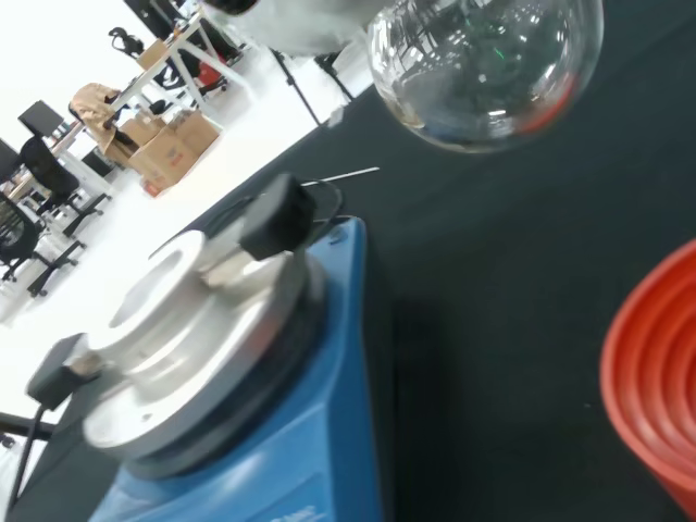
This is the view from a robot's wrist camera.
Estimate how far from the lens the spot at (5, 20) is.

5.108 m.

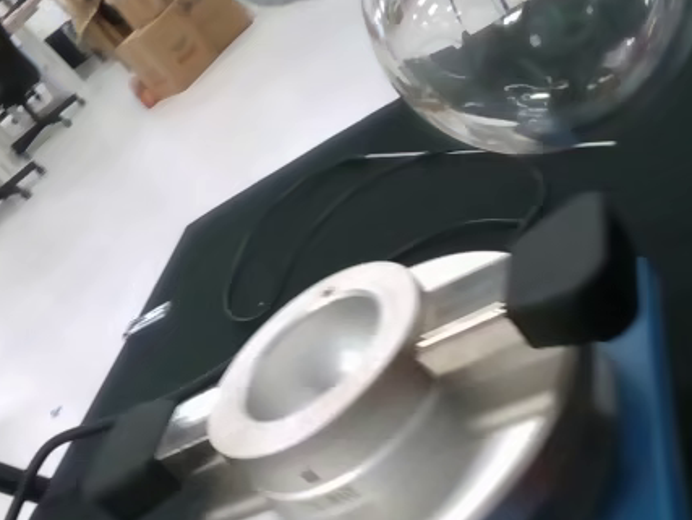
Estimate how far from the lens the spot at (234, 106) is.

4.190 m.

